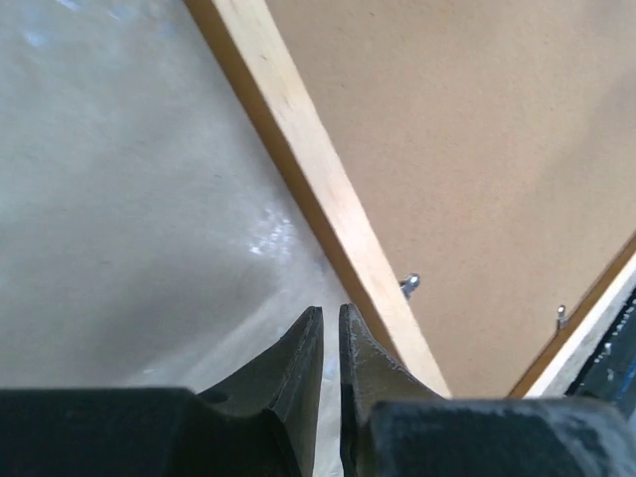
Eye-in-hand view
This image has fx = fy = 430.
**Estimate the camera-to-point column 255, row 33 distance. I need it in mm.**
128 mm

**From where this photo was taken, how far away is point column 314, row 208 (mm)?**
157 mm

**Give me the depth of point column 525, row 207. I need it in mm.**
227 mm

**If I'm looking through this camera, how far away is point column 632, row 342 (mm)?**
355 mm

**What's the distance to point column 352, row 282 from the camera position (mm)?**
174 mm

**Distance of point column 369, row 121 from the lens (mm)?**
165 mm

